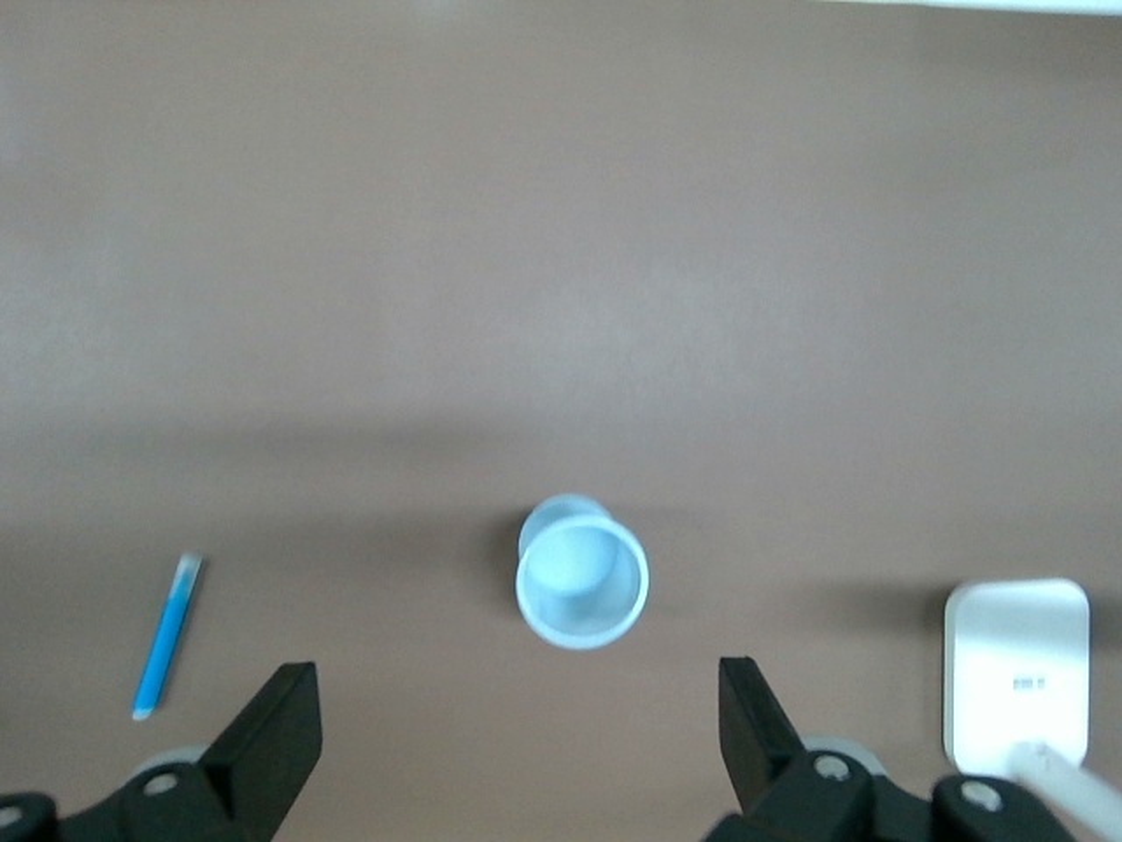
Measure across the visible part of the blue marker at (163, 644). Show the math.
Real size ≈ 13.6 cm
Endpoints: (140, 719), (193, 554)
Size in the image = √((193 − 140)² + (719 − 554)²) = 173 px
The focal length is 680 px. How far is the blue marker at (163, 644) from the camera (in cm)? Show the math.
Distance from the camera = focal length × real size / size in the image = 680 × 13.6 / 173 = 53.5 cm
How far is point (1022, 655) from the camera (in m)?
0.559
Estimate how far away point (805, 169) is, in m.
0.543
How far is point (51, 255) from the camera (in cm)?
51.6
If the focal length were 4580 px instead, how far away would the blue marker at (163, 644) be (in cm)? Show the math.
Distance from the camera = focal length × real size / size in the image = 4580 × 13.6 / 173 = 360.0 cm
